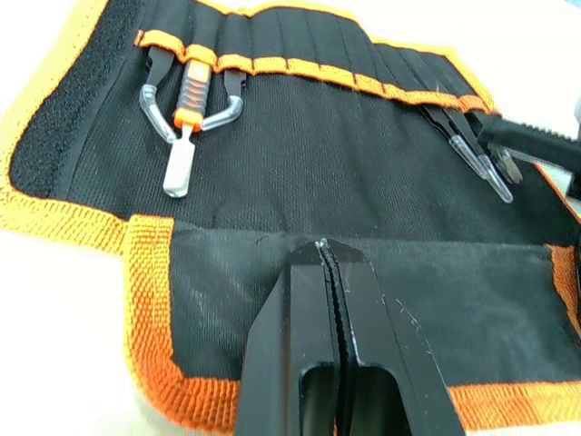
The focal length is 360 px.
### Find the distance between the surface at (288,288) and the camera.
7.4 cm.

### The surface at (448,274) and the surface at (542,310): distance?
3.4 cm.

### Estimate how far from the lens the surface at (448,274) is.
10.9 cm.

### Range to the surface at (169,50)?
13.9 cm.

### Distance of the surface at (337,198) from the lens?
12.2 cm.

### Could you tell me how far apart the surface at (337,198) and the surface at (201,157) really are?
4.7 cm.

### I want to know how far the surface at (169,50) is from the surface at (288,288).
11.3 cm.

